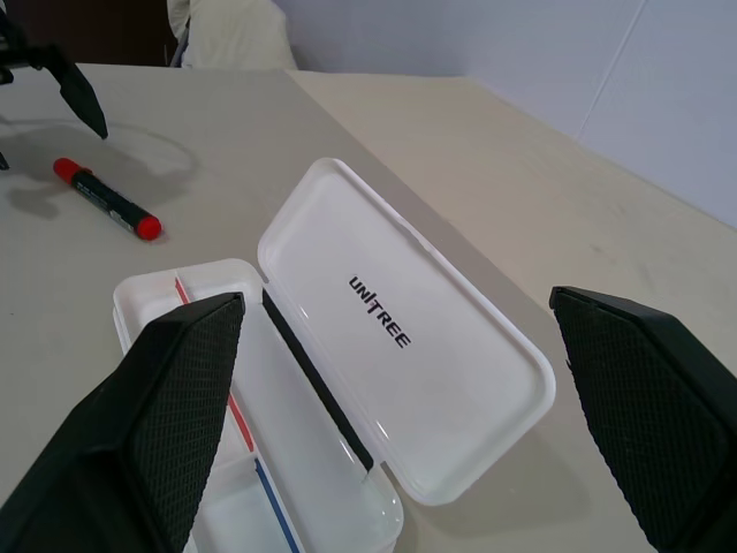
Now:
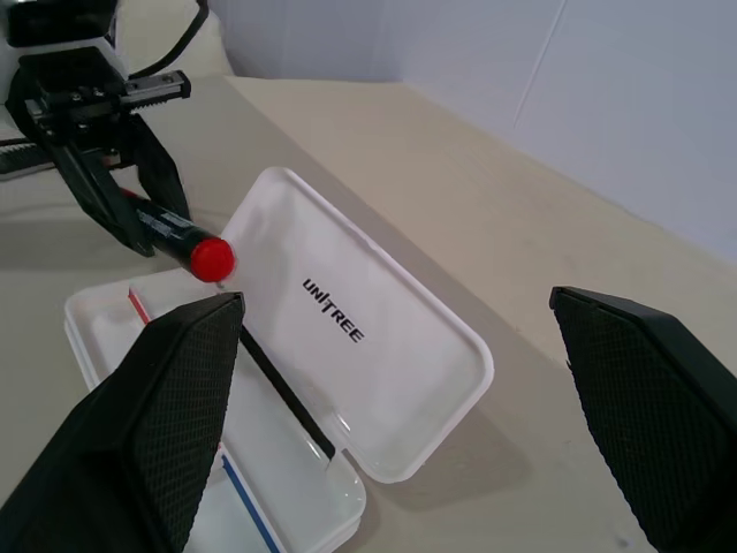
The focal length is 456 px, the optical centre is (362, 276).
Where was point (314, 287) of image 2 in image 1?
[361, 286]
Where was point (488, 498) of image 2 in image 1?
[541, 531]
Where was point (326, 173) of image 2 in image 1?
[382, 168]
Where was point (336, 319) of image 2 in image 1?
[382, 321]
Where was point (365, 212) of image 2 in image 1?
[421, 210]
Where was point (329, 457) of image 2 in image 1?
[367, 470]
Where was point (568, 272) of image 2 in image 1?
[642, 283]
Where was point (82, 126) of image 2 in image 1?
moved
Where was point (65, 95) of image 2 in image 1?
moved
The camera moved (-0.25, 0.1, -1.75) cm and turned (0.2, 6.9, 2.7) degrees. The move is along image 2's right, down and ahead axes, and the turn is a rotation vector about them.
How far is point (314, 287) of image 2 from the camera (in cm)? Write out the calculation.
Same point in image 1: (361, 286)
Lens distortion: small
Corrected for the turn = (361, 286) rotated by (-0.2, -6.9, -2.7) degrees = (306, 289)
Parallax in x = 306 − 314 = -8 px, too small to triangulate
Estimated depth ≈ 27.8 cm
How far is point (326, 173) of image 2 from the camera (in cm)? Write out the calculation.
Same point in image 1: (382, 168)
Lens distortion: small
Corrected for the turn = (382, 168) rotated by (-0.2, -6.9, -2.7) degrees = (322, 170)
Parallax in x = 322 − 326 = -4 px, too small to triangulate
Estimated depth ≈ 54.0 cm
